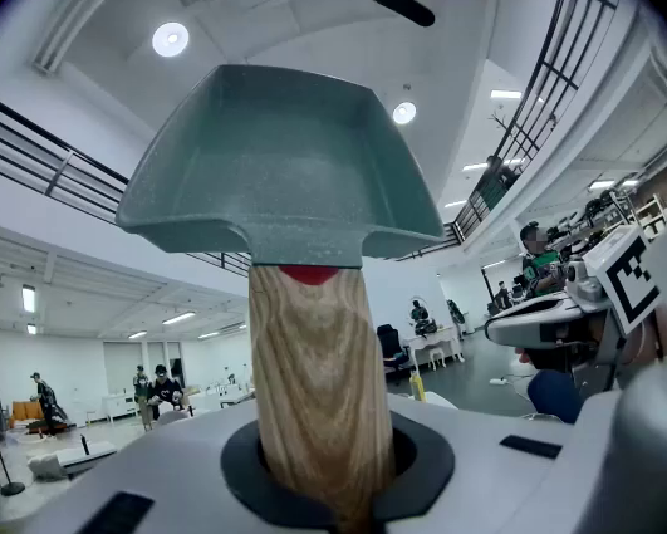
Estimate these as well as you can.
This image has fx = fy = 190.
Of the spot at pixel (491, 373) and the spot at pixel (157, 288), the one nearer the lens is the spot at pixel (491, 373).
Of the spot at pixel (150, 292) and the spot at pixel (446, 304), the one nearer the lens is the spot at pixel (150, 292).
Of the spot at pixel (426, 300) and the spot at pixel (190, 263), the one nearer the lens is the spot at pixel (190, 263).
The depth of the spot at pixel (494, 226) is 3.9 m.
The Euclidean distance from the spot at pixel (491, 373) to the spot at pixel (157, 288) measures 5.8 m.
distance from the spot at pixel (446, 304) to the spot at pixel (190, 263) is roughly 5.1 m
